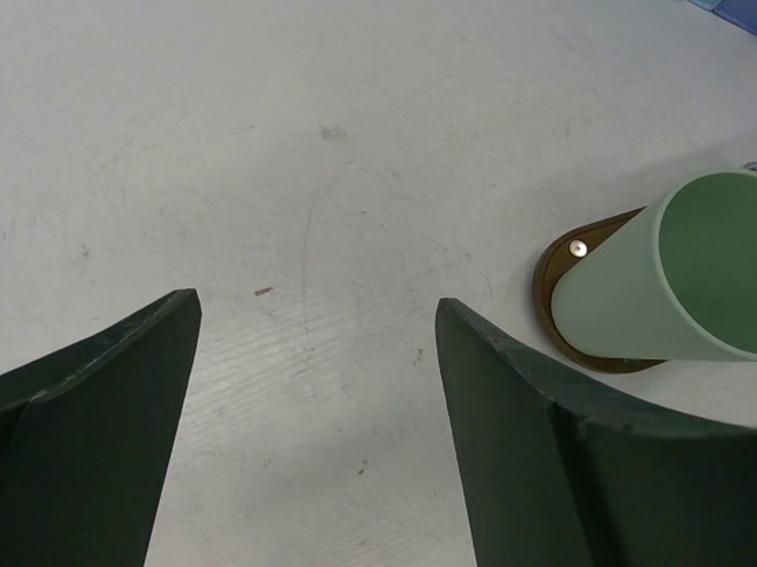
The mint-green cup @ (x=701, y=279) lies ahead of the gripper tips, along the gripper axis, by 96mm.
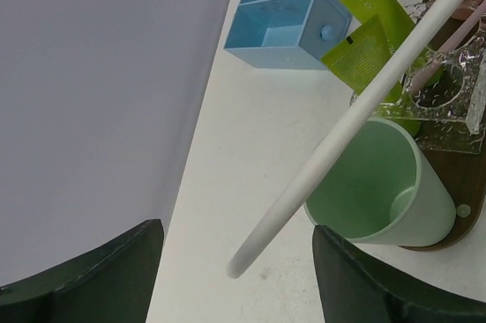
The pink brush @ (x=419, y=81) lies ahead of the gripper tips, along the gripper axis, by 162mm.
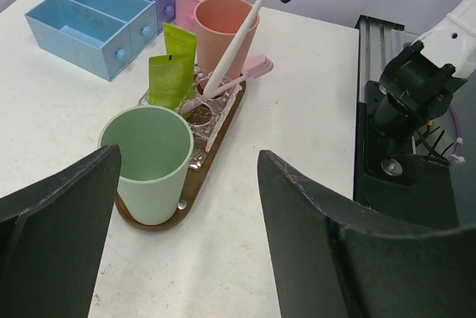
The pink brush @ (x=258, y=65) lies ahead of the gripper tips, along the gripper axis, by 208mm.
